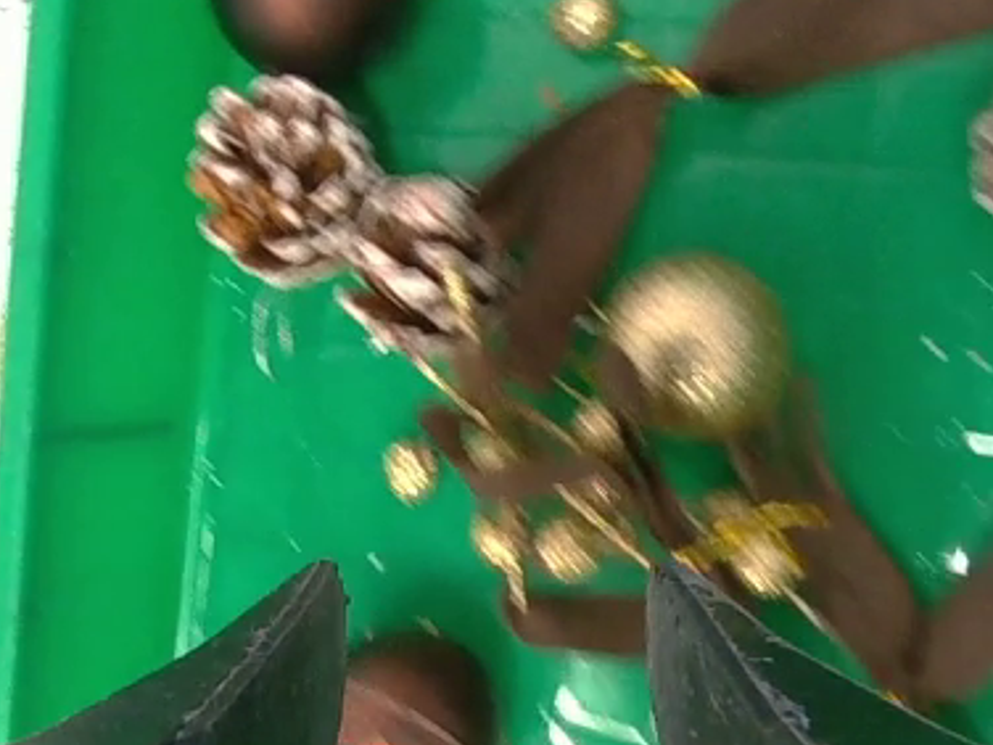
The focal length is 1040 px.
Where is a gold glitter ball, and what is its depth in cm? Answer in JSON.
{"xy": [695, 342], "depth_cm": 20.5}
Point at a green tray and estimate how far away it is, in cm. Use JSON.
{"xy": [117, 342], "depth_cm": 24.6}
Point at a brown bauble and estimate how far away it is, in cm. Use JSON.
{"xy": [415, 722], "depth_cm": 22.4}
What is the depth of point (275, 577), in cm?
27.9
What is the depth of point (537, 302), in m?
0.23
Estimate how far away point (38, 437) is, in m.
0.23
